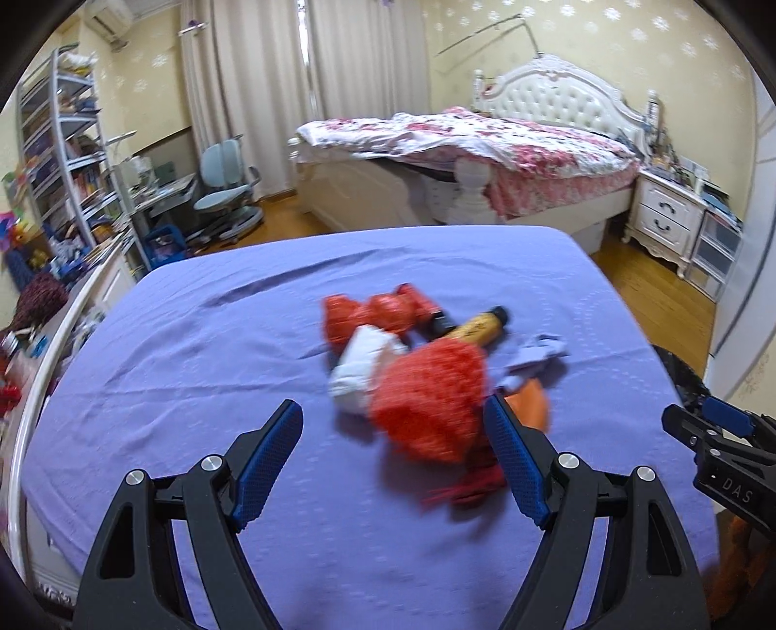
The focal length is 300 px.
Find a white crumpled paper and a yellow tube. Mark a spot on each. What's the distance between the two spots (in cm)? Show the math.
White crumpled paper: at (362, 371), depth ~ 18.7 cm
Yellow tube: at (478, 327), depth ~ 22.5 cm
Difference across the image ~ 9.1 cm
Depth difference = 22.5 - 18.7 = 3.8 cm
Straight-line distance = sqrt(difference across the image**2 + depth difference**2) = sqrt(9.1**2 + 3.8**2) = 9.9 cm
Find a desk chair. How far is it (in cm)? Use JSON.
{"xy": [226, 189], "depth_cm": 200.0}
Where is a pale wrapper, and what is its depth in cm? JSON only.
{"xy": [539, 356], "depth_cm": 19.7}
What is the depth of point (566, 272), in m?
0.301
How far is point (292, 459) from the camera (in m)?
0.180
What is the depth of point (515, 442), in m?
0.083
